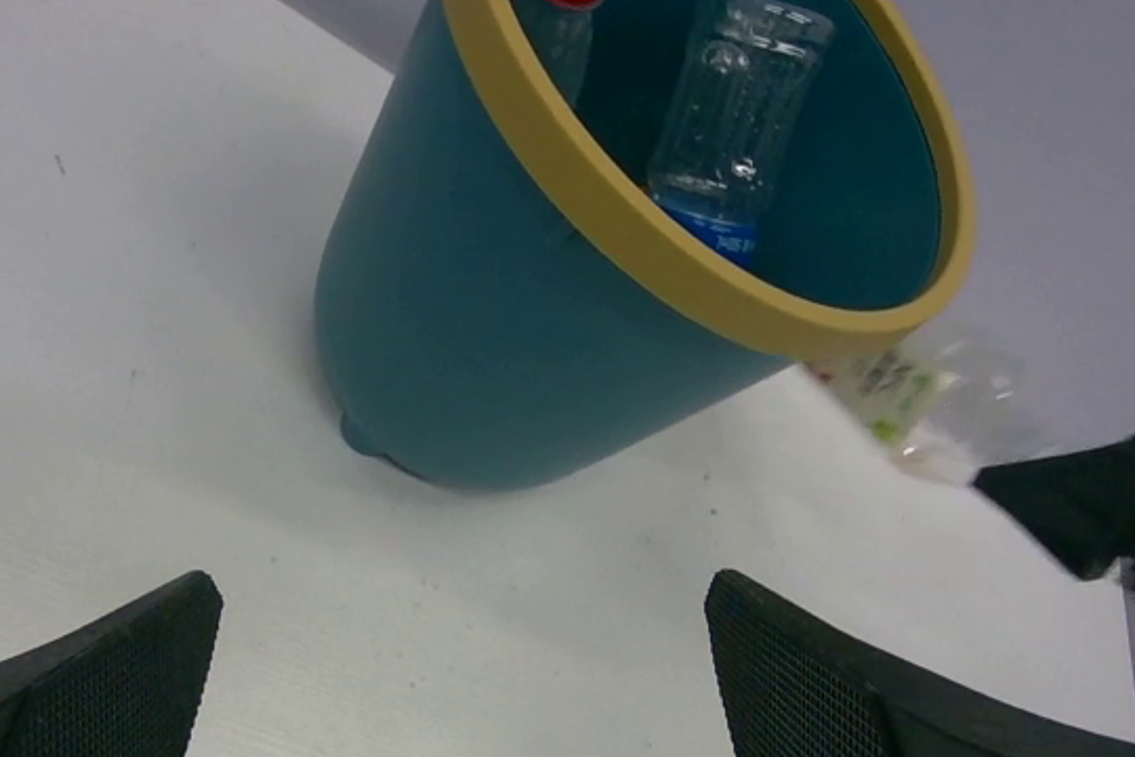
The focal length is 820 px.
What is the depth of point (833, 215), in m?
0.40
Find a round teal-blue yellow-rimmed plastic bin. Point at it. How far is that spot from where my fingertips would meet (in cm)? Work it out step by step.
Where the fingertips would meet: pixel (451, 632), depth ≈ 14.8 cm
Round teal-blue yellow-rimmed plastic bin: pixel (522, 320), depth ≈ 31.1 cm
Forward = object depth - fingertip depth = 31.1 - 14.8 = 16.3 cm
Right of the fingertips ≈ 1.8 cm
Down from the fingertips ≈ -9.1 cm
Straight-line distance = √(forward² + right² + down²) = √(16.3² + 1.8² + (-9.1)²) = 18.8 cm
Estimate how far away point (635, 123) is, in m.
0.43
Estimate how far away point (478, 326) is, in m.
0.33
